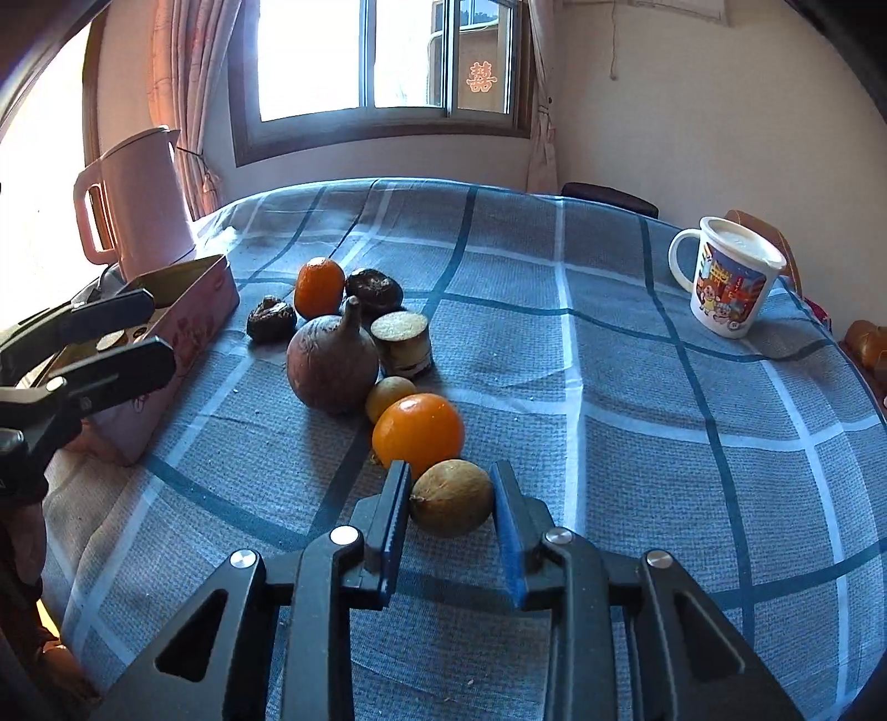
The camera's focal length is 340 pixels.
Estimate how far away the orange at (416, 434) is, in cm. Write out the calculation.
Actual size ≈ 4.0 cm
Edge pixels: (376, 456), (458, 412)
Apparent size = √((458 - 376)² + (456 - 412)²) = 93 px
Distance from the camera = focal length · actual size / apparent size = 340 · 4.0 / 93 = 14.6 cm
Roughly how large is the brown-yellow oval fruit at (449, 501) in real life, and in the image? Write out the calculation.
Actual size ≈ 2.7 cm
Edge pixels: (426, 531), (478, 466)
Apparent size = √((478 - 426)² + (531 - 466)²) = 83 px
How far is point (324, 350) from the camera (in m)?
0.15
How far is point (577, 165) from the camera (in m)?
1.94
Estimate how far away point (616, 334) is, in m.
0.24
